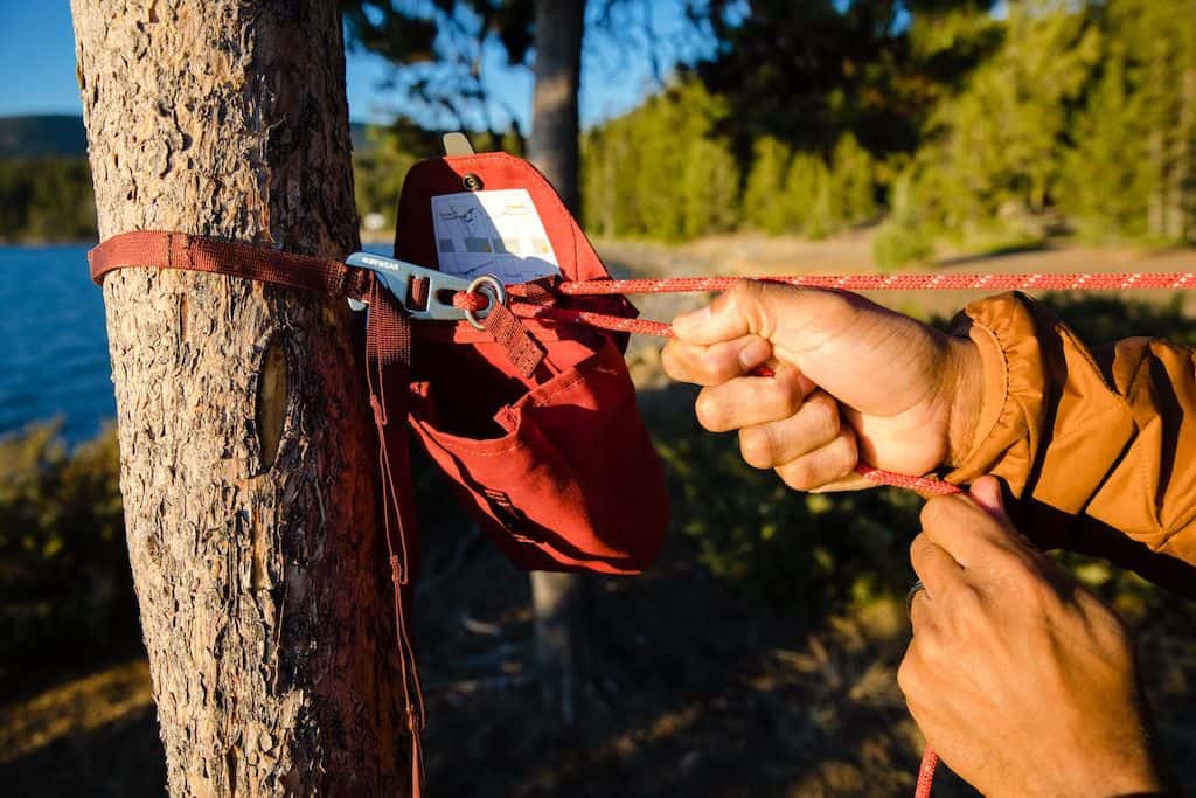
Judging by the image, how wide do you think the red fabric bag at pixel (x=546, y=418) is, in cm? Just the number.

9.8

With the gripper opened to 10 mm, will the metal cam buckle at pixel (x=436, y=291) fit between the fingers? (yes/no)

No.

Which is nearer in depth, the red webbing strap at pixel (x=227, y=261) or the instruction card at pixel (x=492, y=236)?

red webbing strap

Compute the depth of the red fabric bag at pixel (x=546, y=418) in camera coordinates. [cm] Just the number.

33.7

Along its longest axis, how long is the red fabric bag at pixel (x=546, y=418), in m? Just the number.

0.195

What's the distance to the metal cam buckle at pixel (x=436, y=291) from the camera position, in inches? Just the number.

13.5

